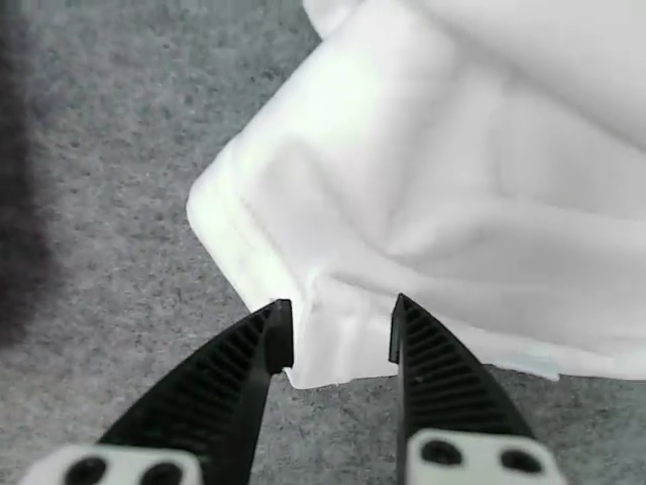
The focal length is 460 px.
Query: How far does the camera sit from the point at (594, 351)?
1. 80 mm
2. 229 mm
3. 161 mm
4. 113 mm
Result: 3.
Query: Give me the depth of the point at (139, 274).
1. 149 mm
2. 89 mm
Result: 1.
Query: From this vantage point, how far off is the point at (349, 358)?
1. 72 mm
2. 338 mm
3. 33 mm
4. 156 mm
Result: 4.
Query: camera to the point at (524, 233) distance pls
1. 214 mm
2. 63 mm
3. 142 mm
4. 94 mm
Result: 3.
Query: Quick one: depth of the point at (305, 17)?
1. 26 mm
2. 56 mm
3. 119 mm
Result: 3.
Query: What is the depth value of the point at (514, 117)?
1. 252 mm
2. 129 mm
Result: 2.
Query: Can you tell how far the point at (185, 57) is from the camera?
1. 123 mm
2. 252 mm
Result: 1.
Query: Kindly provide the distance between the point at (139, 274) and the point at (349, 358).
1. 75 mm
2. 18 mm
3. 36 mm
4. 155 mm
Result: 1.
